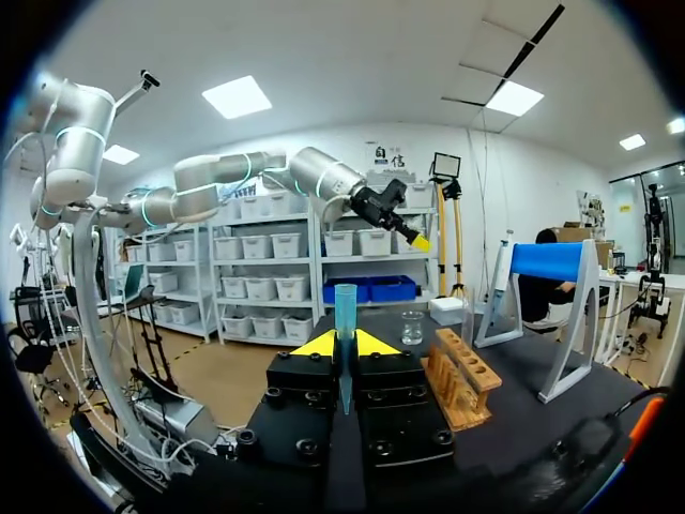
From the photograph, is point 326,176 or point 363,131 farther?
point 363,131

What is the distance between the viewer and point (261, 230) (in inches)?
102.16

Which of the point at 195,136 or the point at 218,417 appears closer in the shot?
the point at 218,417

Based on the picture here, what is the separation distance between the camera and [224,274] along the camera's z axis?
2632mm

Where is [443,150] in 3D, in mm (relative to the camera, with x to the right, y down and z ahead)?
(1247, -1289, 2529)

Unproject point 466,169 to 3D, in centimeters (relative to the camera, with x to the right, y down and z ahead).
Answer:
(153.8, -104.1, 250.0)

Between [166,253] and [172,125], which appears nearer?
[172,125]

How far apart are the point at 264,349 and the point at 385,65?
120.18 inches

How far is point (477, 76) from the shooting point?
1.44 m

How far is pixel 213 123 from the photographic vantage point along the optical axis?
2.17m

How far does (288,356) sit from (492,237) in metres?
3.02

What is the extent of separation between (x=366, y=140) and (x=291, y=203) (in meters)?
1.29

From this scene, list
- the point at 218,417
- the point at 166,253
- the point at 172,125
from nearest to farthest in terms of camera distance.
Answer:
the point at 218,417, the point at 172,125, the point at 166,253

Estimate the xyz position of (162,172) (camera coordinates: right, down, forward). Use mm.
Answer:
(-3267, -1365, 2812)

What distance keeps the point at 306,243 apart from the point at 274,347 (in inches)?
46.25

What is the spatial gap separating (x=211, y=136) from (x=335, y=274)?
2591 millimetres

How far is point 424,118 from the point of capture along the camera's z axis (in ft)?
7.96

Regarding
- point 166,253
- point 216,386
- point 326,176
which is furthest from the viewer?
point 166,253

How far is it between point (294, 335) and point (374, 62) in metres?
2.73

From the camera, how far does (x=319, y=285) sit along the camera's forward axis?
2069 millimetres

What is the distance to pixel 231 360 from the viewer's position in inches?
70.92

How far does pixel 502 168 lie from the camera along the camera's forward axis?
246.8 centimetres

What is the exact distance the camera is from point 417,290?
6.918 feet
